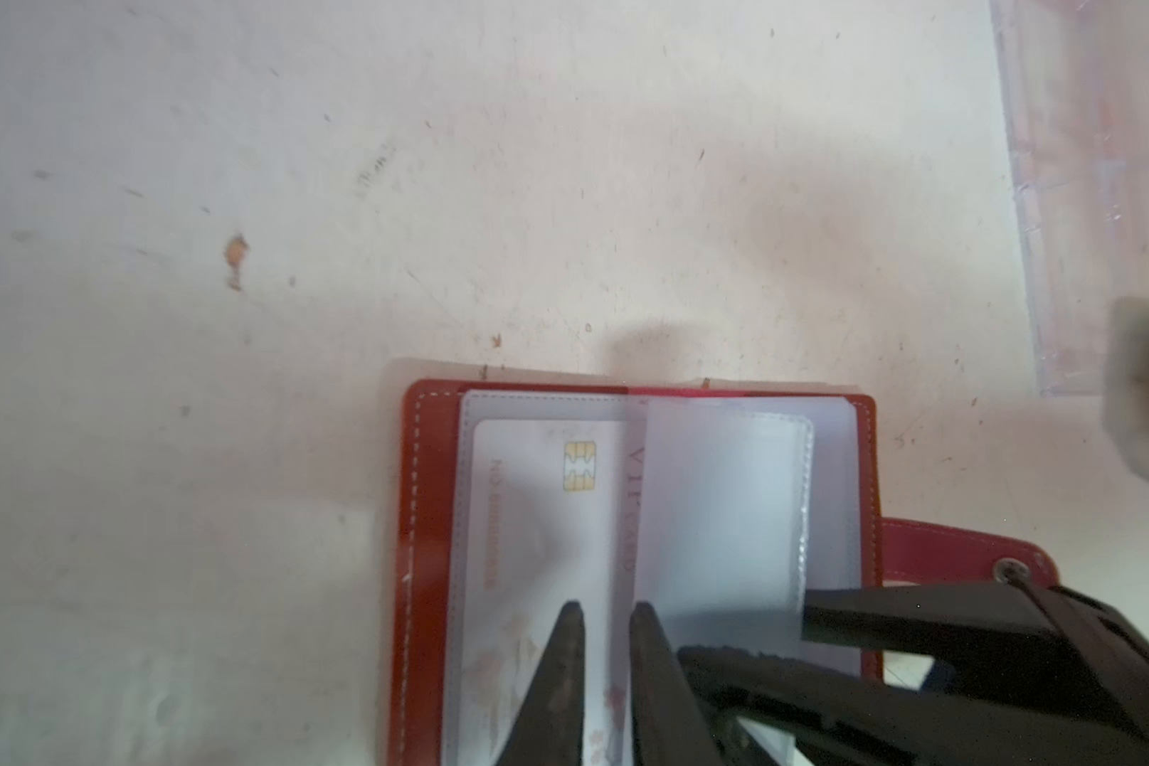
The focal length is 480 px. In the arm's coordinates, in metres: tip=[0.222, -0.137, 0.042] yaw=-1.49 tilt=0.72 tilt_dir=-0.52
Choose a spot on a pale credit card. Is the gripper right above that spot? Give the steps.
Pale credit card: pixel (533, 527)
Spot straight below the gripper: (551, 591)
Error right in the image ≈ -0.006 m
Error up in the image ≈ 0.016 m
Image right, in the arm's axes = (cos(yaw), sin(yaw)) = (cos(-1.49), sin(-1.49)) = (0.081, -0.997)
Image up, in the arm's axes = (-sin(yaw), cos(yaw)) = (0.997, 0.081)
Move = error right × image right + error up × image up = -0.006 × (0.081, -0.997) + 0.016 × (0.997, 0.081) = (0.015, 0.007) m
New position = tip + move = (0.222, -0.137) + (0.015, 0.007) = (0.237, -0.130) m
Length of the move = √(0.015² + 0.007²) = 0.017 m
Lined up (within 0.02 m)? 0.017 < 0.02, so yes
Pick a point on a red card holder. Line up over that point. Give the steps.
Red card holder: pixel (429, 534)
Spot straight below the gripper: (551, 591)
Error right in the image ≈ -0.030 m
Error up in the image ≈ 0.016 m
Image right, in the arm's axes = (cos(yaw), sin(yaw)) = (cos(-1.49), sin(-1.49)) = (0.081, -0.997)
Image up, in the arm's axes = (-sin(yaw), cos(yaw)) = (0.997, 0.081)
Move = error right × image right + error up × image up = -0.030 × (0.081, -0.997) + 0.016 × (0.997, 0.081) = (0.014, 0.031) m
New position = tip + move = (0.222, -0.137) + (0.014, 0.031) = (0.236, -0.106) m
Length of the move = √(0.014² + 0.031²) = 0.034 m
Lined up before the move (within 0.02 m)? 0.034 ≥ 0.02, so no
